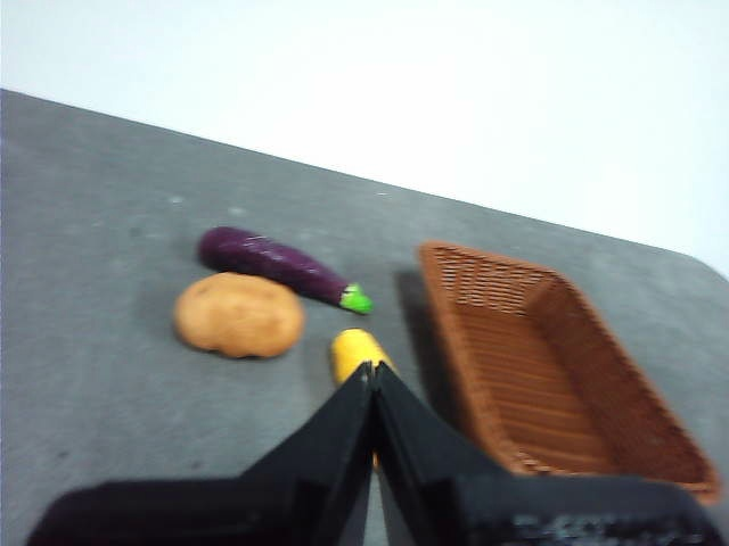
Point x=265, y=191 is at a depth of 656 mm.
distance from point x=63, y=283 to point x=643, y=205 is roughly 919 mm
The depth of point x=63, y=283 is 400 mm.
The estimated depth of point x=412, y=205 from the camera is 783 mm.
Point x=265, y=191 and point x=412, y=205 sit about 234 mm from each other.
